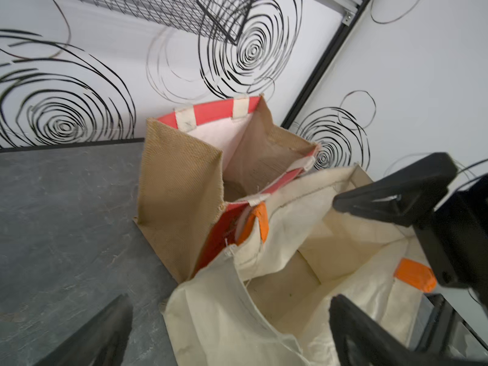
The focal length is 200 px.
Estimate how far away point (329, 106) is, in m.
0.759
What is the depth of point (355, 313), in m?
0.078
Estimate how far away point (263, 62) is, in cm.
62.2
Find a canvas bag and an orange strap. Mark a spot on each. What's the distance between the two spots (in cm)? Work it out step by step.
Canvas bag: at (326, 253), depth ≈ 45.0 cm
Orange strap: at (411, 272), depth ≈ 28.5 cm
Difference across the image ≈ 5.2 cm
Depth difference = 45.0 - 28.5 = 16.5 cm
Distance = sqrt(difference across the image^2 + depth difference^2) = sqrt(5.2^2 + 16.5^2) = 17.3 cm
